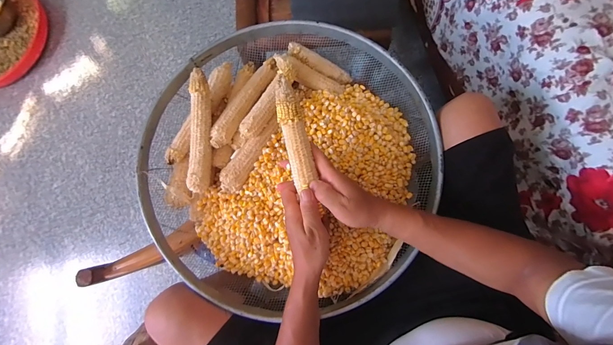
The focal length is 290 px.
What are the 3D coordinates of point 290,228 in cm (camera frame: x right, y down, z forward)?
(-2.2, 7.9, 40.8)

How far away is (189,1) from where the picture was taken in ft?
3.552

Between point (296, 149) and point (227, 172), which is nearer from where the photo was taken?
point (296, 149)

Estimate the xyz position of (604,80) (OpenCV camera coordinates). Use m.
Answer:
(0.454, -0.140, 0.447)

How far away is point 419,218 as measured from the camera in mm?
405

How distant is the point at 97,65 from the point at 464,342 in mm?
1351

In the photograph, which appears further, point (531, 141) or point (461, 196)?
point (531, 141)

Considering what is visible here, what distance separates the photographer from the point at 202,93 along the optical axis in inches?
19.02

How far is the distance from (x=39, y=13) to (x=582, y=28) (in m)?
1.639

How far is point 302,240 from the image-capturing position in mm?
396

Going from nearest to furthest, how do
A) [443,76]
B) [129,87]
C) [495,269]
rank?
[495,269] → [443,76] → [129,87]

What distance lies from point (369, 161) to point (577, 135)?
0.328 metres

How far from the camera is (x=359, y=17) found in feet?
2.223

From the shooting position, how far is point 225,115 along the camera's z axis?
0.503m

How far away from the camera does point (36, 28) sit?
1.090 meters

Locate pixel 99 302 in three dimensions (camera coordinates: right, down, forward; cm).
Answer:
(-65.7, 41.2, 90.8)

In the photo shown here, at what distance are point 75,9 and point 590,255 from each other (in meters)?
1.702

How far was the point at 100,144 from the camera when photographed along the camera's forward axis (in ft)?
3.313

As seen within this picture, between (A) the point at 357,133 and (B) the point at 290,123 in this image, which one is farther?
(A) the point at 357,133

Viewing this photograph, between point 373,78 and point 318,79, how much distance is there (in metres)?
0.106

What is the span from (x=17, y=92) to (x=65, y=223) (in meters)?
0.551

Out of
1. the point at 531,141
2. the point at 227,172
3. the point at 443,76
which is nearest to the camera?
the point at 227,172

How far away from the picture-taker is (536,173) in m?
0.577
